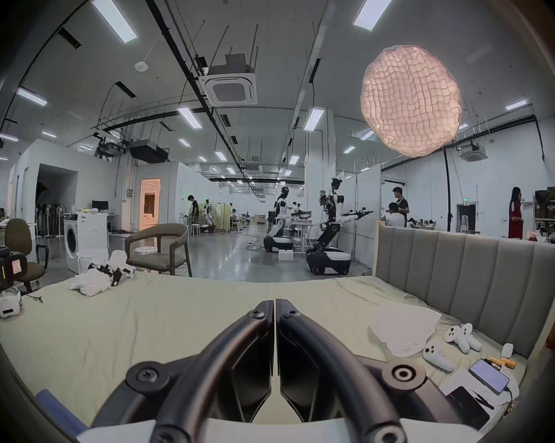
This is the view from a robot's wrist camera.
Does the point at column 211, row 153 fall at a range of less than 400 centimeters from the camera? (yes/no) no
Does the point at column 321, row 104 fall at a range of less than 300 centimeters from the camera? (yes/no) no
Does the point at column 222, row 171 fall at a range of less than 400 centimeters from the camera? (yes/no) no
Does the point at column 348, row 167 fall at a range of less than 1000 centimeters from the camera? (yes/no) yes
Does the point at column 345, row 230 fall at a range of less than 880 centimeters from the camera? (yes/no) yes
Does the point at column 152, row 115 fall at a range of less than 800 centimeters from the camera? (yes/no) yes
